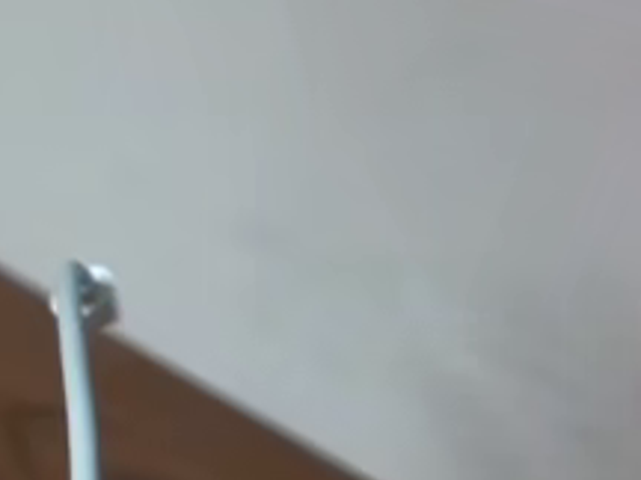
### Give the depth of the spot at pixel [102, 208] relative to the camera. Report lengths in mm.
Estimated at 612 mm.

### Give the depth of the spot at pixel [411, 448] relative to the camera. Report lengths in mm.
Estimated at 587 mm.

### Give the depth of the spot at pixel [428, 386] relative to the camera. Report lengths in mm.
Estimated at 554 mm.

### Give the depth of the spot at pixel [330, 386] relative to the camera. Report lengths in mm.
Estimated at 592 mm.

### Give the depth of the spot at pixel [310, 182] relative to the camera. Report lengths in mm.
Estimated at 519 mm.

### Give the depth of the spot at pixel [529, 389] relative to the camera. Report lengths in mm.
Estimated at 522 mm.

